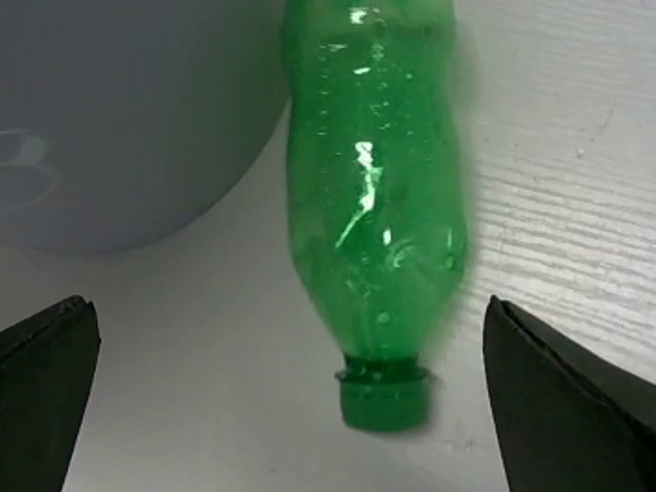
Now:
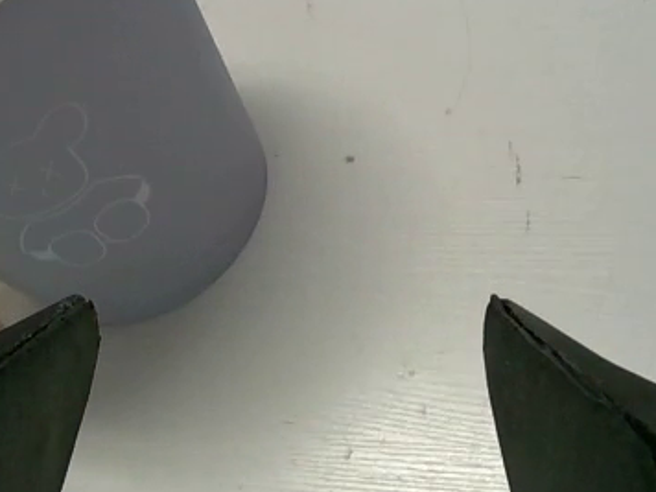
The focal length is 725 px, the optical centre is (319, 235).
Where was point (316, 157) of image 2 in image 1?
hidden
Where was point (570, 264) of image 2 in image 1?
out of view
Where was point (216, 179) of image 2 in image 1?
[183, 91]
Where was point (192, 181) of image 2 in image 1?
[130, 110]
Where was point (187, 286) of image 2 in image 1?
[150, 226]
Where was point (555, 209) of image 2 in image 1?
out of view
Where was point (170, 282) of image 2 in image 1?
[120, 228]
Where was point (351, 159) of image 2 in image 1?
hidden
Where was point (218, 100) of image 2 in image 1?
out of view
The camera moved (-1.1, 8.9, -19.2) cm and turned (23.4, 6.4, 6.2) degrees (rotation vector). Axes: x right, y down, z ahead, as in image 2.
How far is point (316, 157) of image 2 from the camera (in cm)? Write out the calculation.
Match in image 1: hidden, so can't triangulate
Depth ≈ 50.0 cm
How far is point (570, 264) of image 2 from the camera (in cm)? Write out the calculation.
Match in image 1: out of view, so can't triangulate
Depth ≈ 40.8 cm
